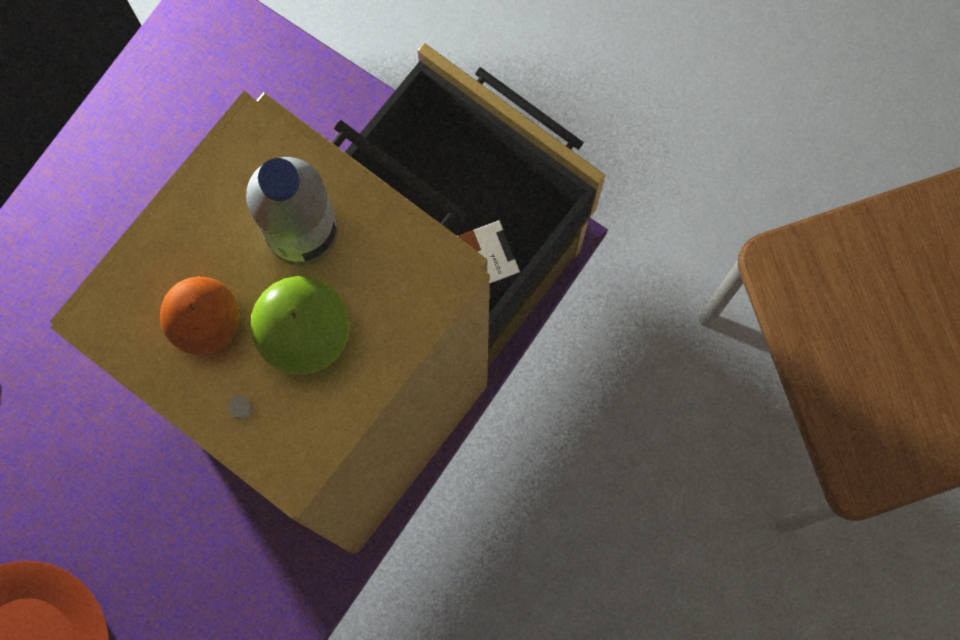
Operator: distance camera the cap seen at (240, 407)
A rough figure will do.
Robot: 125 cm
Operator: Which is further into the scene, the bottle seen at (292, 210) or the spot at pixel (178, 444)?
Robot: the spot at pixel (178, 444)
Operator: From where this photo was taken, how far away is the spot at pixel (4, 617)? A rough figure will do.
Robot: 183 cm
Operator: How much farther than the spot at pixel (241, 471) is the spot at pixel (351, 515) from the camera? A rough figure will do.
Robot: 29 cm
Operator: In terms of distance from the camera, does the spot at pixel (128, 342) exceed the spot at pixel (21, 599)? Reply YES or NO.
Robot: NO
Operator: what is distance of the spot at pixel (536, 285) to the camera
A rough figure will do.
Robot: 179 cm
